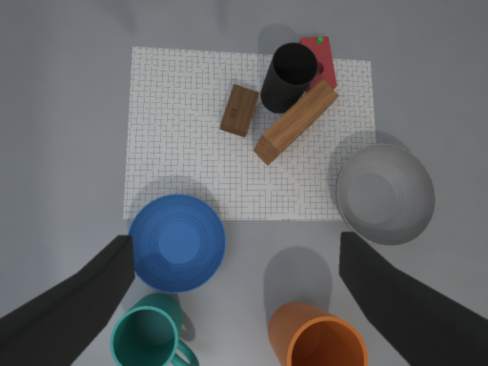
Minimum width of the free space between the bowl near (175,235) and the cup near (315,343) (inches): 3.8
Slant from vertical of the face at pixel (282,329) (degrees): 2
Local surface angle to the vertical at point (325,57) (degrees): 90
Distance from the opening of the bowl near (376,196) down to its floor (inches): 1.7
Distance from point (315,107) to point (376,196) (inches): 6.7
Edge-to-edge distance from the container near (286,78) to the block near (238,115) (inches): 0.2
